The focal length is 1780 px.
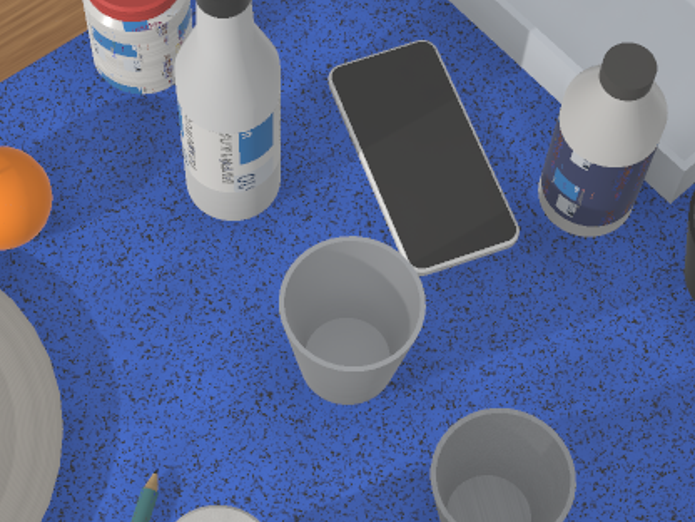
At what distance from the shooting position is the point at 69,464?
1.048 meters

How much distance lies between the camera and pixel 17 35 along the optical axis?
1.907 m

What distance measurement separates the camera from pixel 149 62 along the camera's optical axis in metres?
1.111

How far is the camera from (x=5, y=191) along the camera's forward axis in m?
1.057

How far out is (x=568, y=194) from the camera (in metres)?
1.081

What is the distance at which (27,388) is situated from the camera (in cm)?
105.1

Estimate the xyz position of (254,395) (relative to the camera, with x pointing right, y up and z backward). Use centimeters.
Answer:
(-5.6, -8.1, -107.0)

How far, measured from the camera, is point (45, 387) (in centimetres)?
104.9

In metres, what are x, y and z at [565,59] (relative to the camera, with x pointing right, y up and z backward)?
(0.137, 0.126, -1.121)

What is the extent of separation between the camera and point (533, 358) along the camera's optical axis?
1.086m

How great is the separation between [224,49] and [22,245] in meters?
0.228

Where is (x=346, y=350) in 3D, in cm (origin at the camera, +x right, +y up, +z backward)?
(-0.1, -5.4, -108.0)

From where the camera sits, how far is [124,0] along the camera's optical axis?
1061 mm
